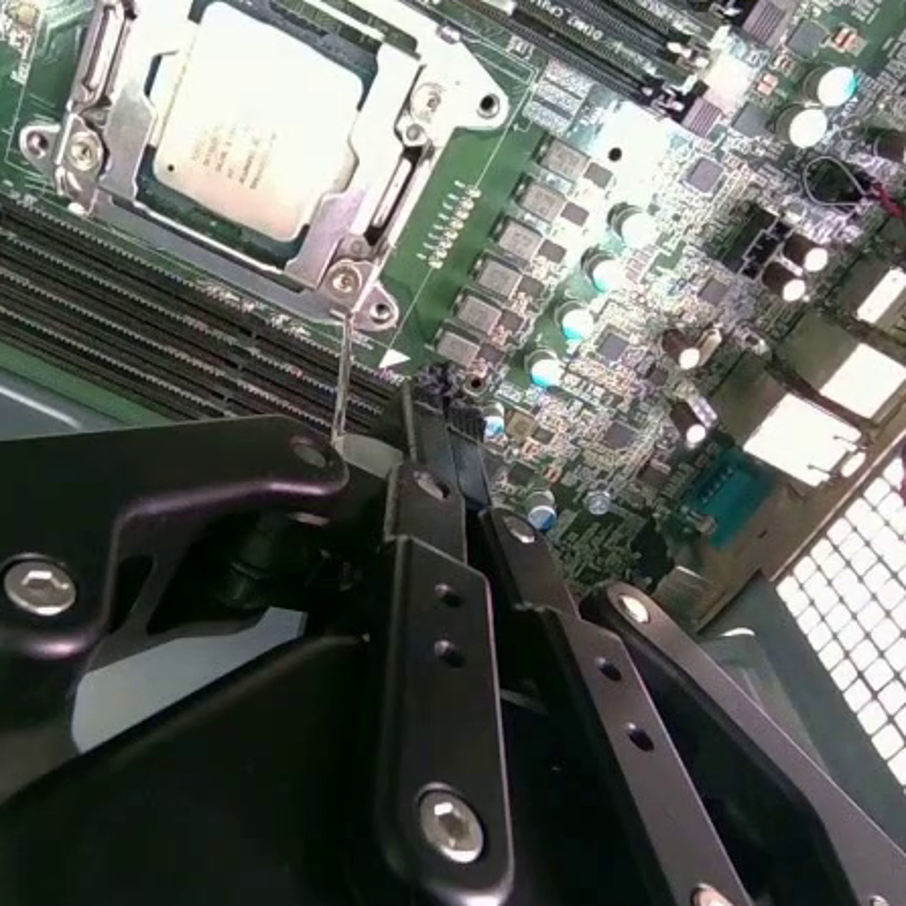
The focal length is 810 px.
To grasp the flat silver-grey square cpu at (252, 120), the gripper must open about 1.7 in.
The camera sees the flat silver-grey square cpu at (252, 120) at a depth of 7.2 in.
In the real scene, the thin metal cpu cover at (374, 210) and the flat silver-grey square cpu at (252, 120) are separated by 1.4 in, point to point.
